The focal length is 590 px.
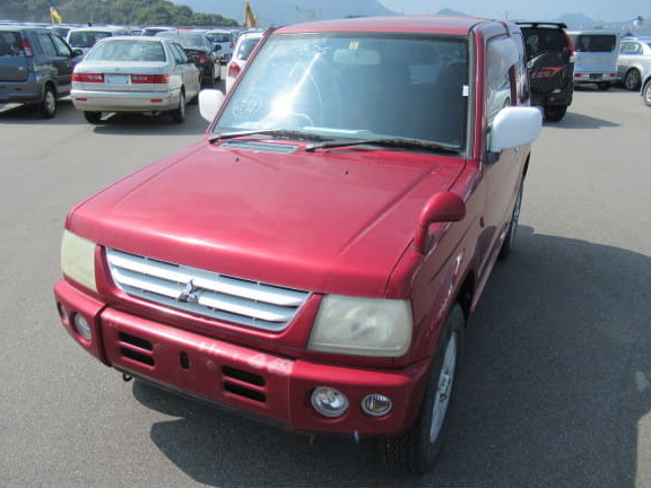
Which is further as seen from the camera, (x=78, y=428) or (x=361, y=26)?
(x=361, y=26)

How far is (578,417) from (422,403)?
1241mm

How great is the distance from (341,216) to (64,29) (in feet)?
90.8

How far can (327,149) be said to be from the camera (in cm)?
309

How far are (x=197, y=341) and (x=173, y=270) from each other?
0.29 meters

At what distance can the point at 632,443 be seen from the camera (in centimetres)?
293

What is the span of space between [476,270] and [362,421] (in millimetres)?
1237

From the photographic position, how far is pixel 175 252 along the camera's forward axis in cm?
226

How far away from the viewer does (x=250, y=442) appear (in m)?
2.84

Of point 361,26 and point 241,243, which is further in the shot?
point 361,26

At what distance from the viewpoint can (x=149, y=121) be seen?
12.3 metres

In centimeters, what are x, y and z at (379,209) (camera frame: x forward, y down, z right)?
(248, -14, 22)

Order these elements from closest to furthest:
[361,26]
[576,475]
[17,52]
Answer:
[576,475] < [361,26] < [17,52]

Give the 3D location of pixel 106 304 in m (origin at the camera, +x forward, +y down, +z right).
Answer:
(2.48, 0.26, -0.92)

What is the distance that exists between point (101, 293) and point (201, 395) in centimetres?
62

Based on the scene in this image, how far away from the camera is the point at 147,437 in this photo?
2.85m

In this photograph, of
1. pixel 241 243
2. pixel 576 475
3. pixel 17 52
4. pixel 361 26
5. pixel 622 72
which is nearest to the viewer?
pixel 241 243

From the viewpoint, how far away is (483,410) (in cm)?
313

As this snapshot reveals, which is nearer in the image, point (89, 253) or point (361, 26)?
point (89, 253)

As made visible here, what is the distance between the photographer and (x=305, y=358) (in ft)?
7.00

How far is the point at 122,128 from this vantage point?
450 inches

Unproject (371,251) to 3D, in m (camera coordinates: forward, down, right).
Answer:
(2.16, 0.03, 0.17)

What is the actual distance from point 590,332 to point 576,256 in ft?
5.03
